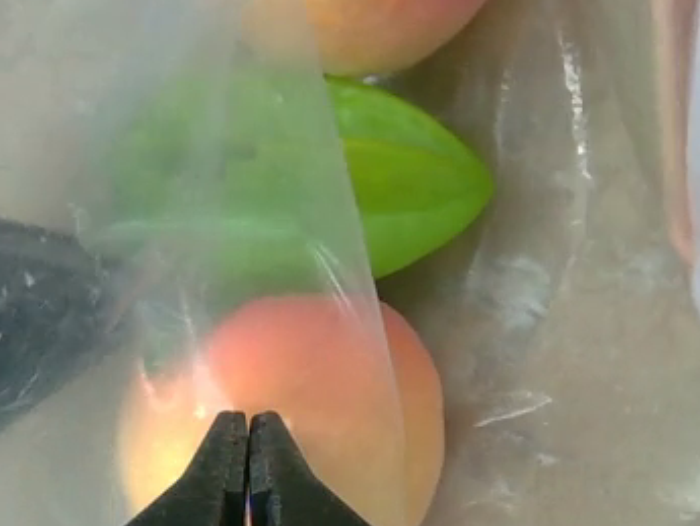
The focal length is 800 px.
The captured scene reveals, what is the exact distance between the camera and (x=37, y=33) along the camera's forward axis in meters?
0.29

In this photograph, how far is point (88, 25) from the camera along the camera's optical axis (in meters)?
0.28

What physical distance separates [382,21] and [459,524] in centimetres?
12.3

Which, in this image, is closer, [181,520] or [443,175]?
[181,520]

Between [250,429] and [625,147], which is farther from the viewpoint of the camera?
[625,147]

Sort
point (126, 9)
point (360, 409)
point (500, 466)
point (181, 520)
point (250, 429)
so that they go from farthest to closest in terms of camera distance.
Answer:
point (126, 9) > point (500, 466) > point (360, 409) > point (250, 429) > point (181, 520)

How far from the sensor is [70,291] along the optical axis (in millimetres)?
178

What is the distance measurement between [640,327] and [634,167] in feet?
0.12

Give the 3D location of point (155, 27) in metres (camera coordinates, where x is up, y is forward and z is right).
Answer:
(0.077, 0.263, -0.064)

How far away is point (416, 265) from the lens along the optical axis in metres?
0.21

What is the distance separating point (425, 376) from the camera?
190 millimetres

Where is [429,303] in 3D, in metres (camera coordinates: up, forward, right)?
(-0.011, 0.211, 0.020)

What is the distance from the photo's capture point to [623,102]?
0.19 metres

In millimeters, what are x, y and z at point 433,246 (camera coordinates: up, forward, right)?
(4, 199, 20)

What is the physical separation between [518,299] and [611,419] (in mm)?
35

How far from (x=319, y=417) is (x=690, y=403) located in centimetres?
8.1

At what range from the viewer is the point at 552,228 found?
198mm

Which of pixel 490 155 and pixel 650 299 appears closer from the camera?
pixel 650 299

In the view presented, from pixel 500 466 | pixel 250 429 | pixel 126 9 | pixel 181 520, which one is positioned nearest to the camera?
pixel 181 520

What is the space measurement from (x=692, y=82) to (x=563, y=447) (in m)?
0.09

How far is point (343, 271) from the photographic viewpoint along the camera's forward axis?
0.19 meters

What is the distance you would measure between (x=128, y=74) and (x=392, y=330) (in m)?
0.14

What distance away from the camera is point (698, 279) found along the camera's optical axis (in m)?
0.18
